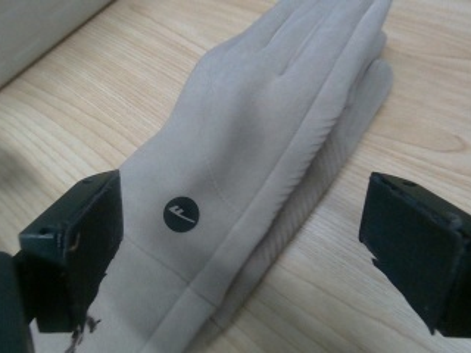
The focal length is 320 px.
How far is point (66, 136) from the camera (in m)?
0.203
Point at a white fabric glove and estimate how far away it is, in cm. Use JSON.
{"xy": [214, 175], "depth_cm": 13.6}
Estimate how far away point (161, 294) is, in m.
0.120
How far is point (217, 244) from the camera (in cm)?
12.4
